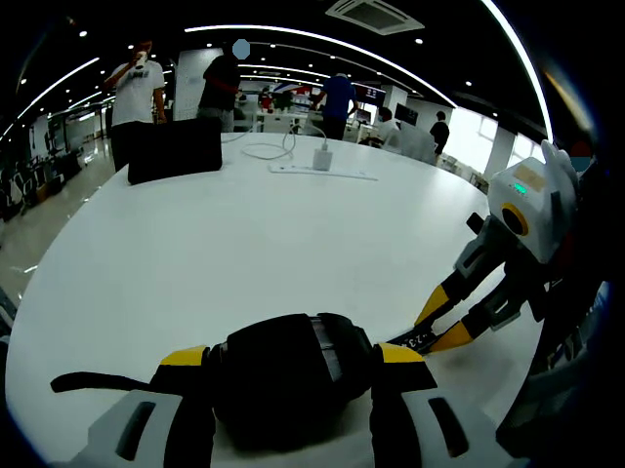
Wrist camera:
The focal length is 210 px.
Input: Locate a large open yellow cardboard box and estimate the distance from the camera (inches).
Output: not found
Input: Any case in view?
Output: yes
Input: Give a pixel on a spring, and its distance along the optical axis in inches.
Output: not in view
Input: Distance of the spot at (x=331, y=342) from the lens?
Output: roughly 3.0 inches
